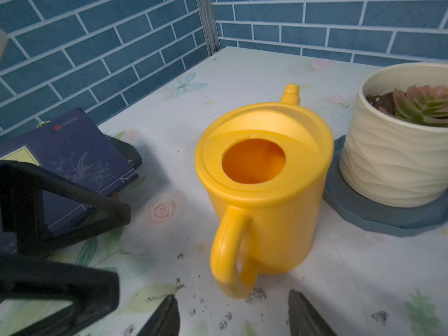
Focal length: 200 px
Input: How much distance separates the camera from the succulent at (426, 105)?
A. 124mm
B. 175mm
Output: B.
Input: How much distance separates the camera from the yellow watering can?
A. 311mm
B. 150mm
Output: B.
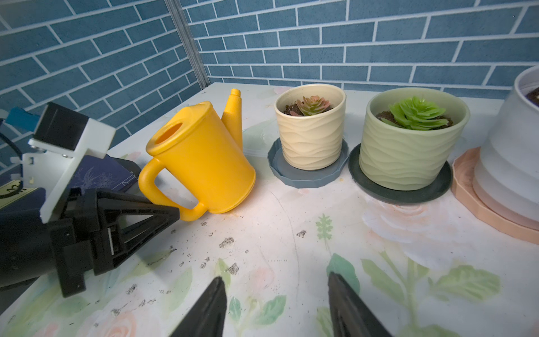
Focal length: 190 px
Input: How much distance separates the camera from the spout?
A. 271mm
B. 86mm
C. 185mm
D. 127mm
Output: A.
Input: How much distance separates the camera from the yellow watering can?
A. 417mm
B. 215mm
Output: B.
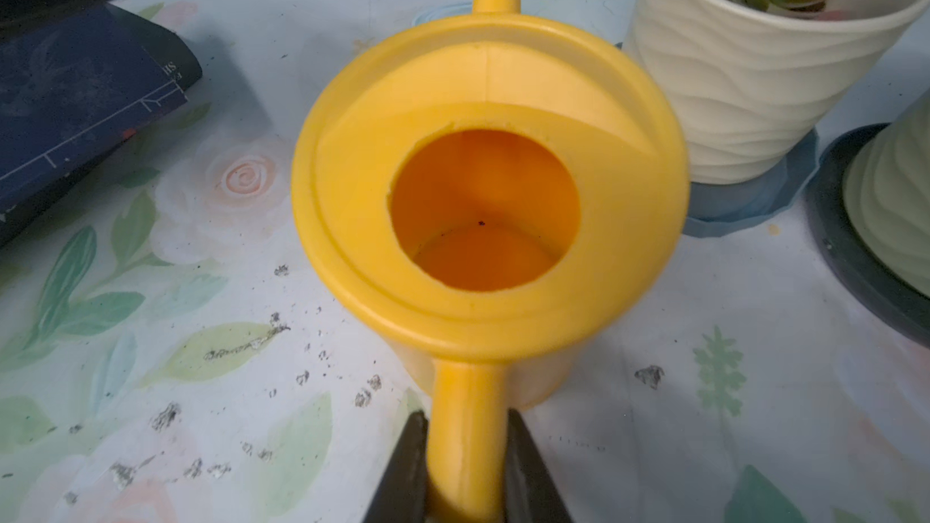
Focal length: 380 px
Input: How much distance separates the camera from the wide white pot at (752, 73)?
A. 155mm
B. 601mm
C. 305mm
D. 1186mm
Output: A.
